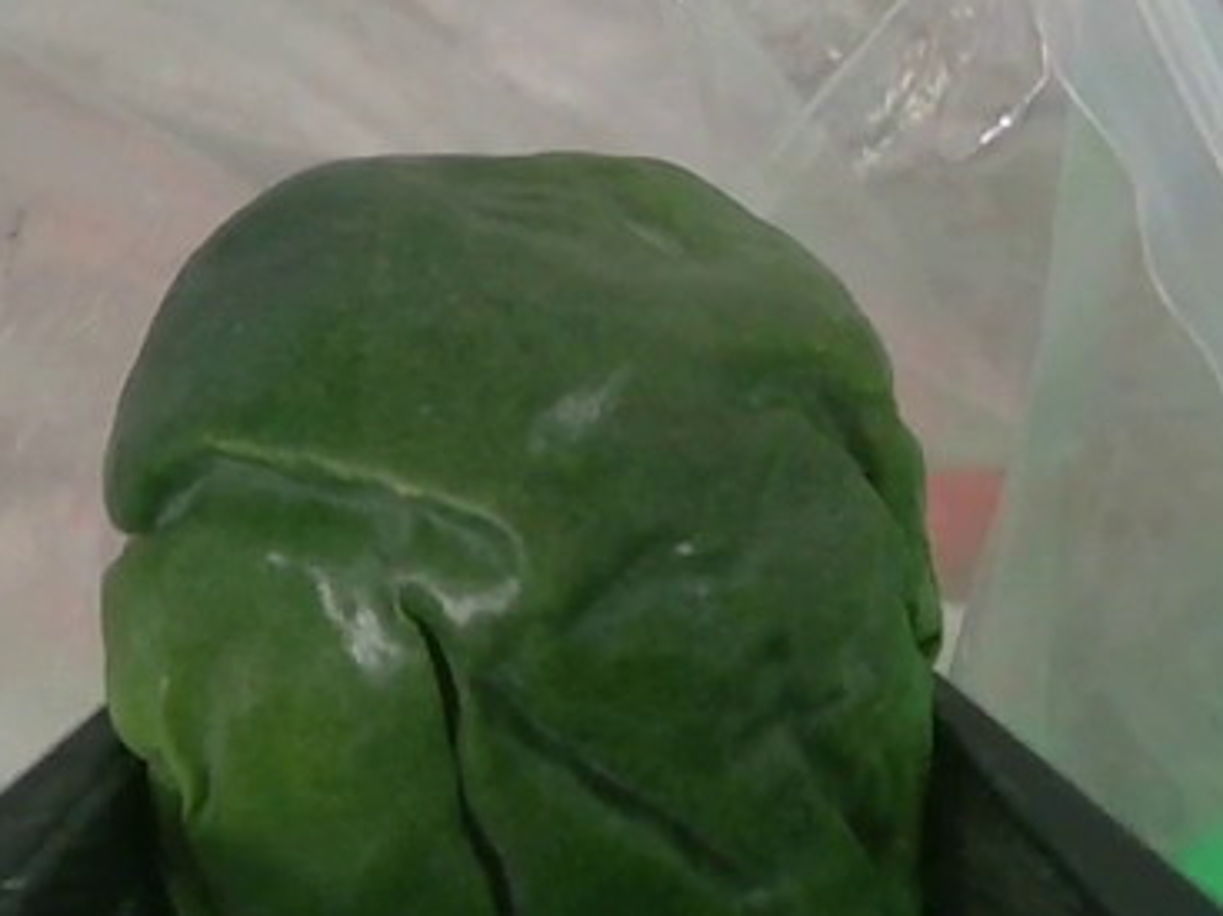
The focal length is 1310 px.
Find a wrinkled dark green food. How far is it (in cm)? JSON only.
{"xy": [521, 611], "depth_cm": 7.5}
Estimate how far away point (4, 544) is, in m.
0.424
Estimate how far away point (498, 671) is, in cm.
7.5
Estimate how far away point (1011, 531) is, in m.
0.347
